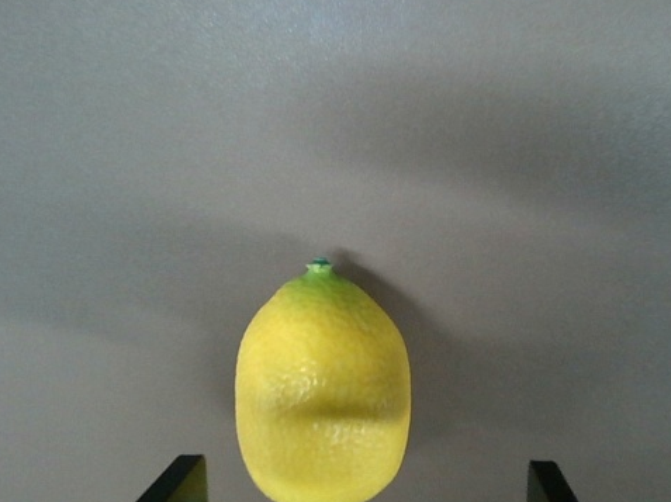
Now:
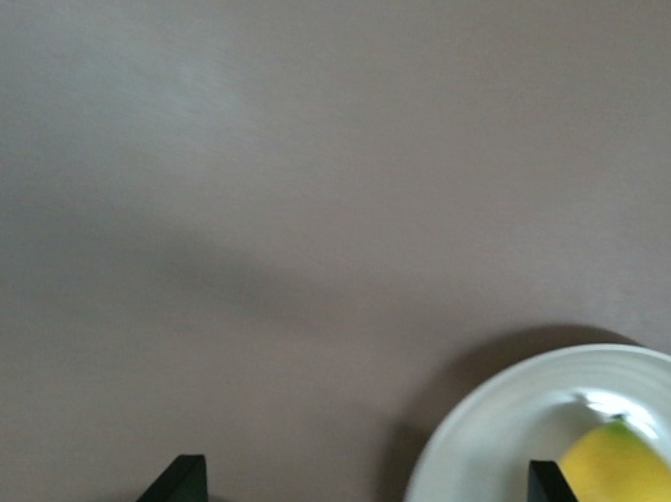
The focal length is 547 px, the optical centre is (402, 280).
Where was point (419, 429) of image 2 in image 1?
out of view
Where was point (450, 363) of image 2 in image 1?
out of view
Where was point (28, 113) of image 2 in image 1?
[478, 149]
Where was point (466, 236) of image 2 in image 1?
out of view
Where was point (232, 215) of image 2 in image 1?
out of view
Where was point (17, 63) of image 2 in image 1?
[457, 85]
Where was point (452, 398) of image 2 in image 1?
out of view
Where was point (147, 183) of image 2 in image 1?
[639, 209]
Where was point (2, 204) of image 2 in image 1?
[456, 270]
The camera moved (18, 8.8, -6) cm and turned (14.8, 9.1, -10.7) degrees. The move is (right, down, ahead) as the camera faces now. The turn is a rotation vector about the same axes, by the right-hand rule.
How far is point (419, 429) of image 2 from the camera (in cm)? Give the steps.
Same point in image 1: out of view, so can't triangulate
Depth by eye ≈ 29.4 cm
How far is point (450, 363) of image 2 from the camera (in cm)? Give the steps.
Same point in image 1: out of view, so can't triangulate
Depth by eye ≈ 29.1 cm
